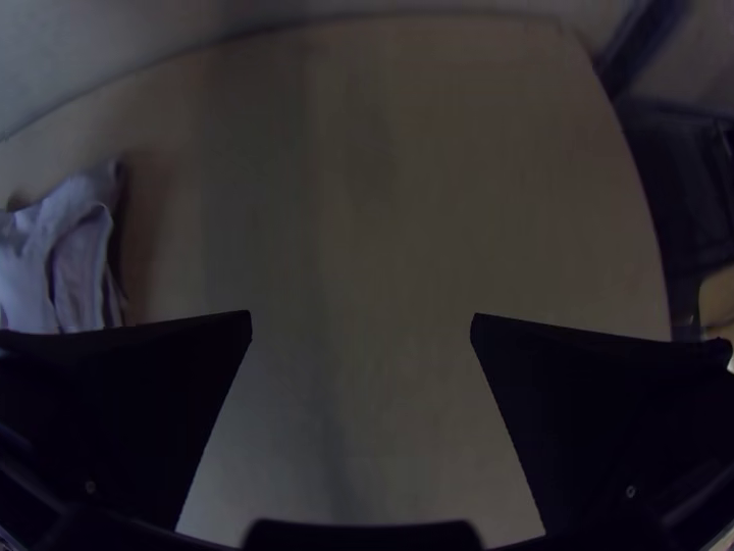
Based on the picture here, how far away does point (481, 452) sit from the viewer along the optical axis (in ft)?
0.783

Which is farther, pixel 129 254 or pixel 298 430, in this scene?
pixel 129 254

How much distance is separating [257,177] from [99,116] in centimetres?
25.7

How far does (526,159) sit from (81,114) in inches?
20.56

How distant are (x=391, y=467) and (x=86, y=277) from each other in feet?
1.053

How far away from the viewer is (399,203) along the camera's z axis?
0.269 meters

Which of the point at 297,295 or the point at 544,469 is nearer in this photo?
the point at 544,469

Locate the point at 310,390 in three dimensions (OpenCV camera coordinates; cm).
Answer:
(-4.2, 8.7, 25.2)

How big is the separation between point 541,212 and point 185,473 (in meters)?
0.289

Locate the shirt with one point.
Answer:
[47,259]

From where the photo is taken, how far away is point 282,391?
252 mm

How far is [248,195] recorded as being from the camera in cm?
27.5

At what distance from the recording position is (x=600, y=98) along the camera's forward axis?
0.899 feet

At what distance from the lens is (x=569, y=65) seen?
0.282m

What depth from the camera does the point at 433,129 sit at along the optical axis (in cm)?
27.7

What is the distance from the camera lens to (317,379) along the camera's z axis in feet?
0.830

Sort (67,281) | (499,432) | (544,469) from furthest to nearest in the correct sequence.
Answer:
(67,281) → (499,432) → (544,469)

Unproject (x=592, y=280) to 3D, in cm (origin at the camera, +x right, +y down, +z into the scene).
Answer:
(18.9, 0.9, 25.1)
